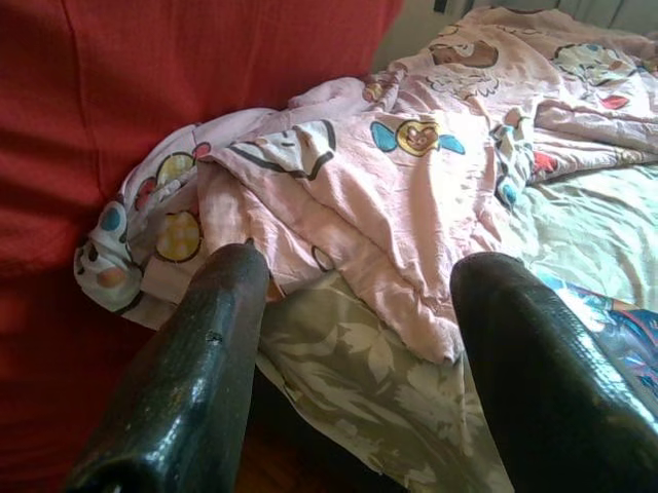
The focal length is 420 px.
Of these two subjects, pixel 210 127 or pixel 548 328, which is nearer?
pixel 548 328

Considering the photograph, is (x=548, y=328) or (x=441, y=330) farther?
(x=441, y=330)

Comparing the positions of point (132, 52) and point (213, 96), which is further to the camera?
point (213, 96)

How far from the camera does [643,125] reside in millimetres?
775

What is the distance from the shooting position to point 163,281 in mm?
525

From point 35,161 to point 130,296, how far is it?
19.2cm

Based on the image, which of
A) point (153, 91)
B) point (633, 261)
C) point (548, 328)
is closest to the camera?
point (548, 328)

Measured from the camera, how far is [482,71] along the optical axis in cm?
97.6

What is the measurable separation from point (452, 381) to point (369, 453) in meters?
0.209

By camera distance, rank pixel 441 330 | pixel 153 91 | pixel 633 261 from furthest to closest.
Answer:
1. pixel 633 261
2. pixel 153 91
3. pixel 441 330

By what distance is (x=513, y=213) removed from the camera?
0.632 m

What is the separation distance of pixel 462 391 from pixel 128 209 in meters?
0.460

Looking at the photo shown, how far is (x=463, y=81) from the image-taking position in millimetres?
927

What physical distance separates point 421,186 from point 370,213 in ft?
0.318

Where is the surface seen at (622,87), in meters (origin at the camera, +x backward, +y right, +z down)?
(-0.964, 0.703, -0.376)

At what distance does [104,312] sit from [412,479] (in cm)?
48.6

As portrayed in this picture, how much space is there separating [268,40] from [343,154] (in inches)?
8.24

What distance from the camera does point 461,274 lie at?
9.9cm

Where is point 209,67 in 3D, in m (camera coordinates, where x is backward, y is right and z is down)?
(-0.569, -0.160, -0.247)

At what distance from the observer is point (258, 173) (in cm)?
53.4

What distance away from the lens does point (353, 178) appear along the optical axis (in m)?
0.543

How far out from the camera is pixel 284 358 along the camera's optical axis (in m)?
0.567

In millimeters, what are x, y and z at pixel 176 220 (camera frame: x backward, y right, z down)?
(-534, -192, -34)
